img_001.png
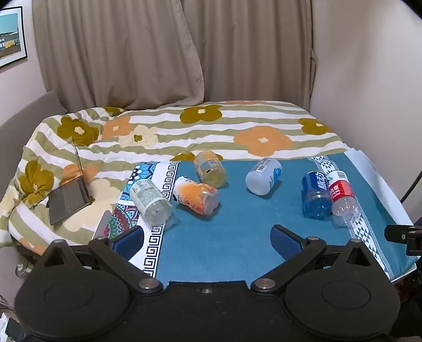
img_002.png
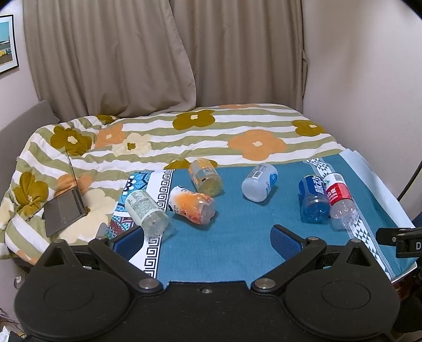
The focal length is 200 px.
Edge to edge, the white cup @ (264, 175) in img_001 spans 5.9 cm.
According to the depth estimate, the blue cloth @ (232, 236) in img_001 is 36.1 cm from the camera.
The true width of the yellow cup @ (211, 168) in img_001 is 5.7 cm.
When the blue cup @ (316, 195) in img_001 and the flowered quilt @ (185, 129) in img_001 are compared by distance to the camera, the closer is the blue cup.
